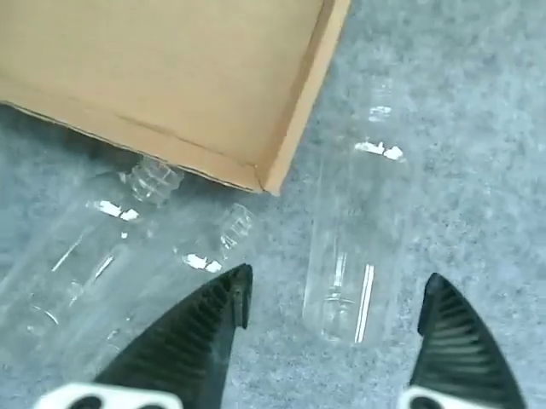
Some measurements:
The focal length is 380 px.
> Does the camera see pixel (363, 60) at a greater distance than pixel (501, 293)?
no
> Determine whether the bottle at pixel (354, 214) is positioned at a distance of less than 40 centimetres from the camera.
yes
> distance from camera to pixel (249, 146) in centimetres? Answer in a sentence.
The image puts pixel (249, 146) at a depth of 18.3 centimetres.
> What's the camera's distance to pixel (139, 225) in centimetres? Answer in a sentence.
The distance from the camera to pixel (139, 225) is 19.2 centimetres.
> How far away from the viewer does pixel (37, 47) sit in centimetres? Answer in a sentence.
The distance between the camera and pixel (37, 47) comes out to 17.2 centimetres.
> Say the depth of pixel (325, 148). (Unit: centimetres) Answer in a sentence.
The distance from the camera to pixel (325, 148) is 18.4 centimetres.
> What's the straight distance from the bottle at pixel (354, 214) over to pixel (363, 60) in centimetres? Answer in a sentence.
In the real scene, the bottle at pixel (354, 214) and pixel (363, 60) are separated by 7.3 centimetres, point to point.
